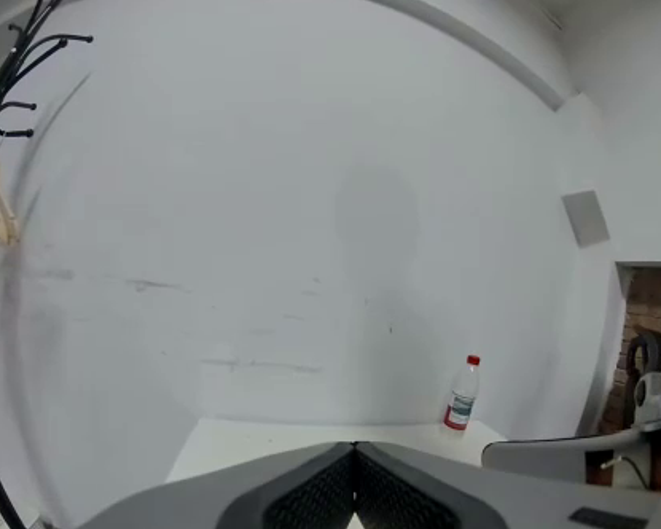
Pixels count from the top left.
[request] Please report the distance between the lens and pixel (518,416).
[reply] 62.7 centimetres
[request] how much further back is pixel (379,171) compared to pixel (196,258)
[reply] 9.7 centimetres
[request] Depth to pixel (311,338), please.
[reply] 53.8 centimetres
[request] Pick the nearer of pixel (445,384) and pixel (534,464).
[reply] pixel (534,464)
